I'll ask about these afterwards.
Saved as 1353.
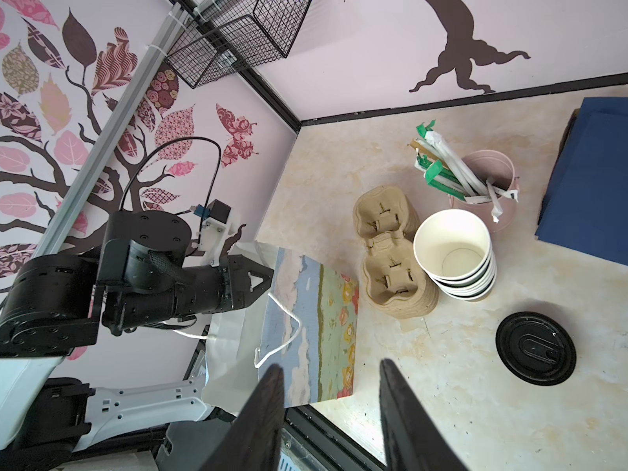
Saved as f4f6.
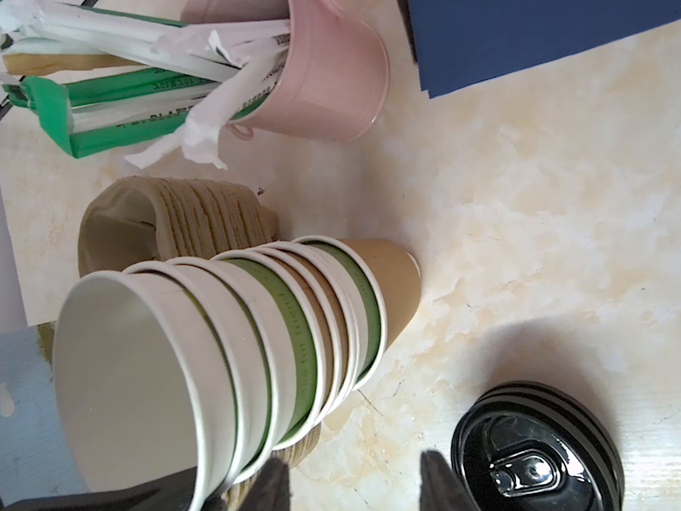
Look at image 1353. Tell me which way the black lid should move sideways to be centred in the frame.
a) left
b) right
a) left
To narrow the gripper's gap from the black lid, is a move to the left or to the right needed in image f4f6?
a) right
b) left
a) right
